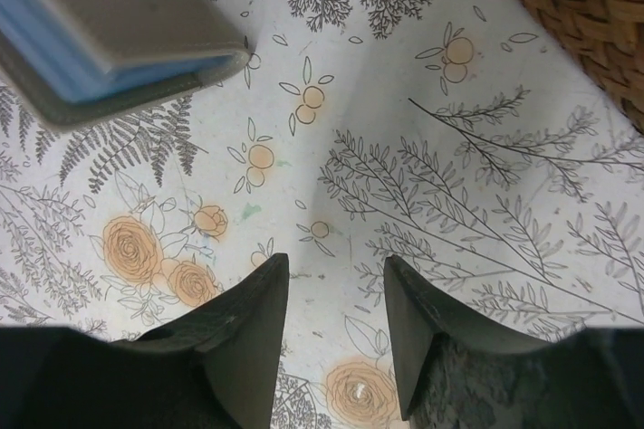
Query: Relative position in the image: is the wicker basket at x=639, y=39 right or left of the card holder at x=165, y=31?
Options: right | left
Result: right
Query: With the camera as the reference point, is the wicker basket at x=639, y=39 closer or farther than the card holder at x=165, y=31?
Options: closer | farther
Result: closer
